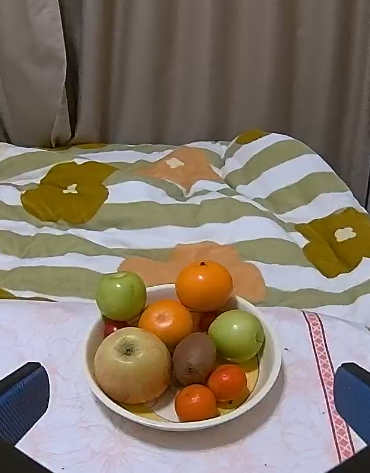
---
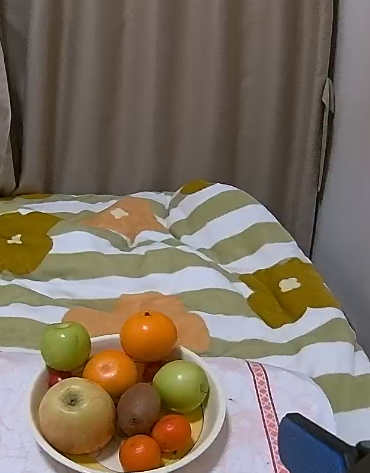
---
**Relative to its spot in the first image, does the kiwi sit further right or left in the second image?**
left

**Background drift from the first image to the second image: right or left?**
left

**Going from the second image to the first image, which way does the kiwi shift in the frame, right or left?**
right

